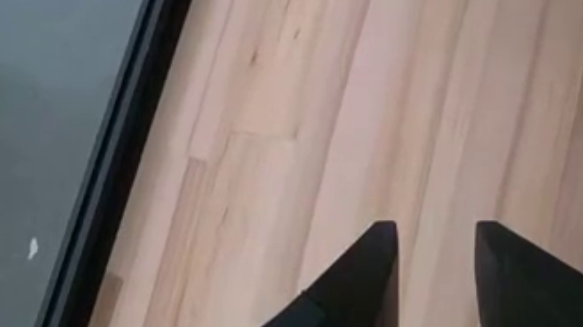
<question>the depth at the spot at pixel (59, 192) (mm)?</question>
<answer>1806</answer>
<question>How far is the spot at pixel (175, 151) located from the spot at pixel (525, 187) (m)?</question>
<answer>0.208</answer>
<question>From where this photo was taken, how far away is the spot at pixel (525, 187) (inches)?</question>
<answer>9.4</answer>
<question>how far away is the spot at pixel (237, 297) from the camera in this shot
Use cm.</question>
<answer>30.9</answer>
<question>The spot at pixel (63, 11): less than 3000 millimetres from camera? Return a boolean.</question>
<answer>true</answer>
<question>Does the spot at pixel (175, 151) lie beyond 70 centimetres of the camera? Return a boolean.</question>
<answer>false</answer>
